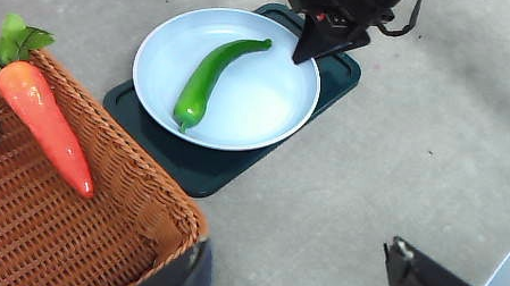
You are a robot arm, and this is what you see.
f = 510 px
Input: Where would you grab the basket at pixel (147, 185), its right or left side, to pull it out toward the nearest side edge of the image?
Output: left
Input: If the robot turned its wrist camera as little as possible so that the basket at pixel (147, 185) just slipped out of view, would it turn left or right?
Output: right
